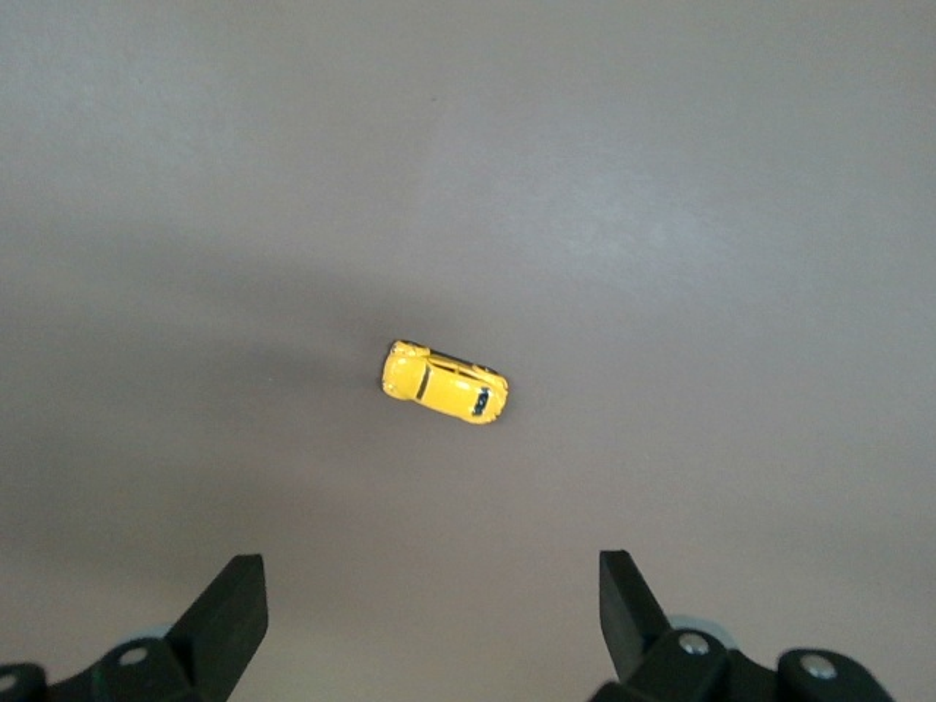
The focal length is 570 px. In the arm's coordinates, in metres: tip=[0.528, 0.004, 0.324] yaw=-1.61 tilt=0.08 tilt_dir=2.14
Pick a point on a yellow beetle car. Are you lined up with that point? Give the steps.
Yellow beetle car: pixel (459, 388)
Going straight down, the gripper lands at: (478, 363)
Gap right in the picture ≈ -0.014 m
Gap up in the picture ≈ -0.017 m
Picture right, in the arm's axes = (cos(yaw), sin(yaw)) = (cos(-1.61), sin(-1.61)) = (-0.039, -0.999)
Picture up, in the arm's axes = (-sin(yaw), cos(yaw)) = (0.999, -0.039)
Move = gap right × picture right + gap up × picture up = -0.014 × (-0.039, -0.999) + (-0.017) × (0.999, -0.039) = (-0.016, 0.015) m
New position = tip + move = (0.528, 0.004) + (-0.016, 0.015) = (0.512, 0.019) m
Distance to move = √((-0.016)² + 0.015²) = 0.022 m
Lined up (within 0.02 m)? 0.022 ≥ 0.02, so no
